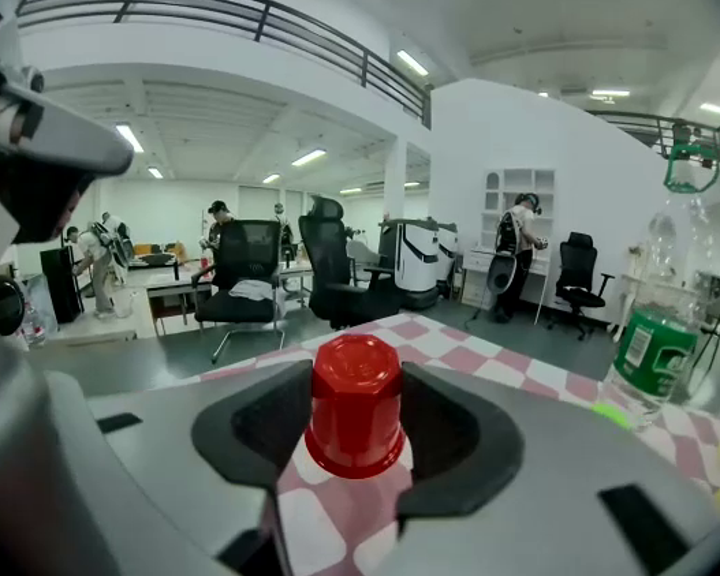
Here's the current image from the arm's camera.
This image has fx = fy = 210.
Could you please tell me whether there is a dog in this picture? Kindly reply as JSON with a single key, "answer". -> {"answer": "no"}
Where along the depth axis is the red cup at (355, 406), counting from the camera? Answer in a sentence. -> The red cup at (355, 406) is at a depth of 0.3 ft.
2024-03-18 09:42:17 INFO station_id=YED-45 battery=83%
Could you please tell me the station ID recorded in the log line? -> YED-45
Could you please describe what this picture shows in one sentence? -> A gripper holds an object over a checked tablecloth in a bright, white-walled room where several people are working among desks and office chairs.
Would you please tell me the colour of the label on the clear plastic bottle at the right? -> The label on the bottle is green.
